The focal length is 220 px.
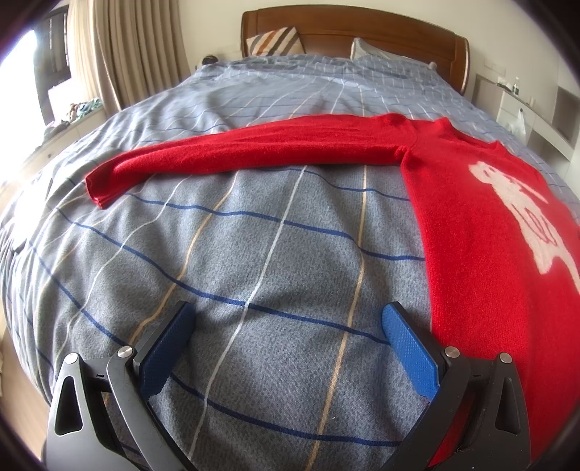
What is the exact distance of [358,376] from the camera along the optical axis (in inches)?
2.83

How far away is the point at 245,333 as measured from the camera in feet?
0.281

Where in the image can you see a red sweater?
[482,232]

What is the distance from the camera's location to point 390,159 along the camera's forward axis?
169mm

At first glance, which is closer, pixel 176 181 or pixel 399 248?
pixel 399 248

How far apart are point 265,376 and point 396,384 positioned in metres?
0.052

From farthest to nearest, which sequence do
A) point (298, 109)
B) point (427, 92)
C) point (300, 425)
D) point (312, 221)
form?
point (427, 92), point (298, 109), point (312, 221), point (300, 425)

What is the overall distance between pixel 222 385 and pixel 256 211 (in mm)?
95

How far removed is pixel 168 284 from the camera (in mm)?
103

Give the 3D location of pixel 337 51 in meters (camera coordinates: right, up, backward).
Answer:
(0.353, 1.324, -1.117)

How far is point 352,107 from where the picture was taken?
1.000ft

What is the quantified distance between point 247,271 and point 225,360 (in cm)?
4.3

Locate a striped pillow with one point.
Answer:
(272, 39)

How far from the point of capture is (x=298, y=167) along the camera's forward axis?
6.31 inches

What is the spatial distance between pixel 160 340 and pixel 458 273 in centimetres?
14.3

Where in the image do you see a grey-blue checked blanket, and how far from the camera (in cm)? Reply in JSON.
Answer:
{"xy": [254, 254], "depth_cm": 11.1}

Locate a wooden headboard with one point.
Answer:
(347,21)

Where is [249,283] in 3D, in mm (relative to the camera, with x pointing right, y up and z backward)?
(-17, -20, -101)

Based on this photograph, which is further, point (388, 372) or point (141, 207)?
point (141, 207)

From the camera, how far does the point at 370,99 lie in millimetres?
379

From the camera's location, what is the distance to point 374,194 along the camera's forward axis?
142mm
